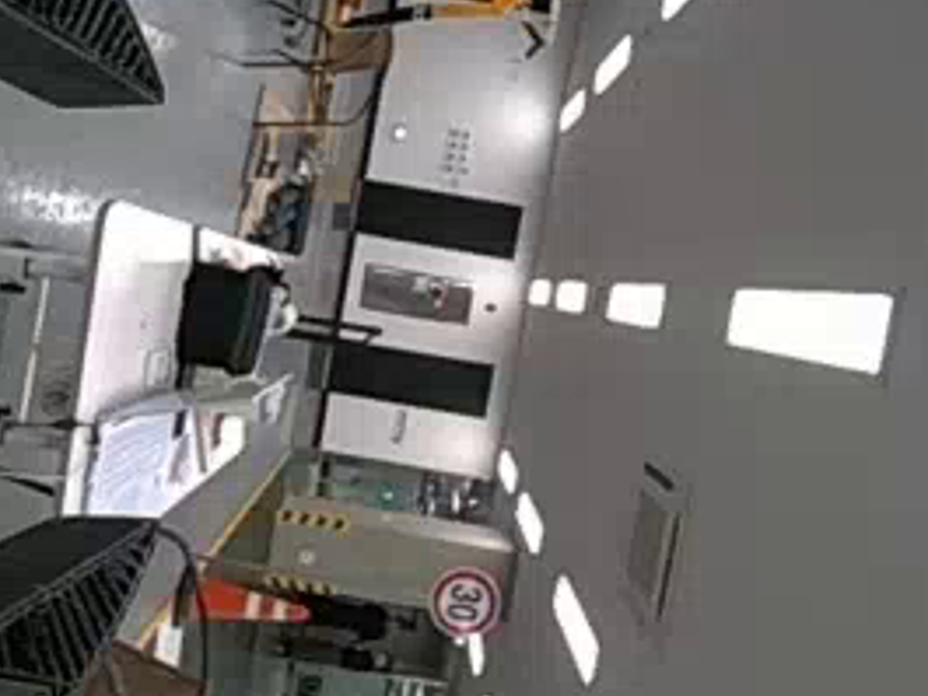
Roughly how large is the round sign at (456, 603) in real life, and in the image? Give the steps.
Real span: about 45.5 cm
Opposite edges: (432, 603), (499, 603)
Span in the image = 499 - 432 = 67 px
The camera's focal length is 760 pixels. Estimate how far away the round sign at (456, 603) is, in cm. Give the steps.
Distance from the camera = focal length * real span / span in the image = 760 * 45.5 / 67 = 516.1 cm
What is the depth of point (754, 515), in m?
3.17
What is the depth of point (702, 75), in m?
4.64
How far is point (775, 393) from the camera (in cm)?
316.7
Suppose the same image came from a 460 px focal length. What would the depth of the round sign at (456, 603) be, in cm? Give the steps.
Distance from the camera = focal length * real span / span in the image = 460 * 45.5 / 67 = 312.4 cm
